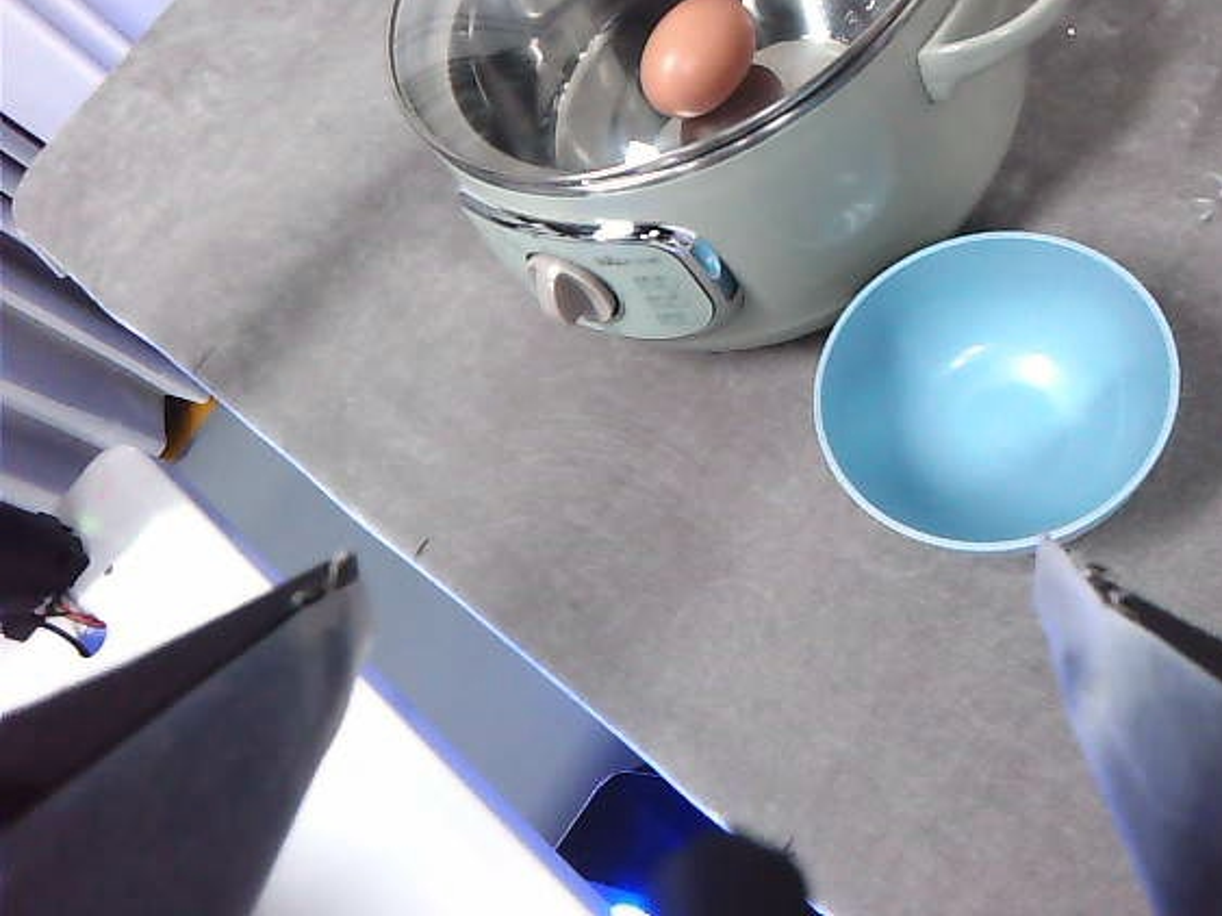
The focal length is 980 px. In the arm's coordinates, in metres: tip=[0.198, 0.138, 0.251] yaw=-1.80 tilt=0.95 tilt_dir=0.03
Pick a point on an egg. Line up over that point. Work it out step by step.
Egg: at (699, 53)
Spot straight below the gripper: (941, 822)
Error right in the picture ≈ -0.058 m
Error up in the picture ≈ 0.294 m
Picture right, in the arm's axes = (cos(yaw), sin(yaw)) = (cos(-1.80), sin(-1.80)) = (-0.227, -0.974)
Picture up, in the arm's axes = (-sin(yaw), cos(yaw)) = (0.974, -0.227)
Move = error right × picture right + error up × picture up = -0.058 × (-0.227, -0.974) + 0.294 × (0.974, -0.227) = (0.300, -0.010) m
Target = tip + move = (0.198, 0.138) + (0.300, -0.010) = (0.498, 0.128) m
Length of the move = √(0.300² + (-0.010)²) = 0.300 m
Lined up before the move (within 0.02 m)? 0.300 ≥ 0.02, so no
